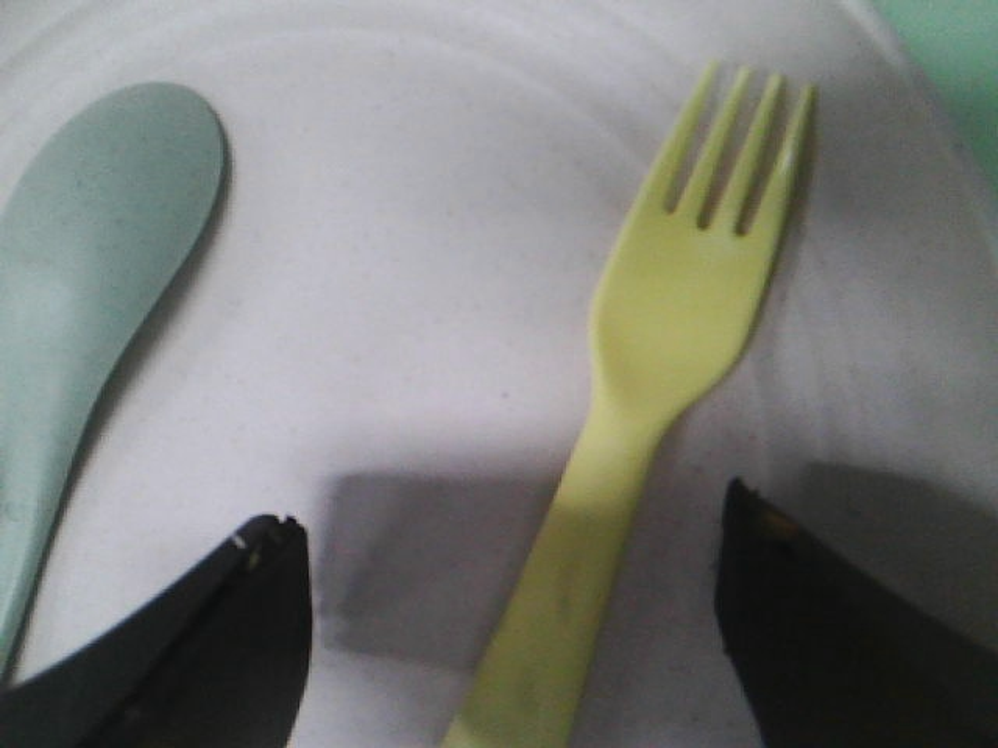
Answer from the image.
<question>Estimate the left/right move needed to align the gripper with the plate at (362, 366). Measure in m.</question>
<answer>0.027 m to the left</answer>
<question>Is the spoon left or right of the robot hand?</question>
<answer>left</answer>
<question>what in-plane offset gets the end effector aligned with the fork in the wrist cam view
Measure in m.</question>
<answer>0.027 m to the right and 0.039 m up</answer>
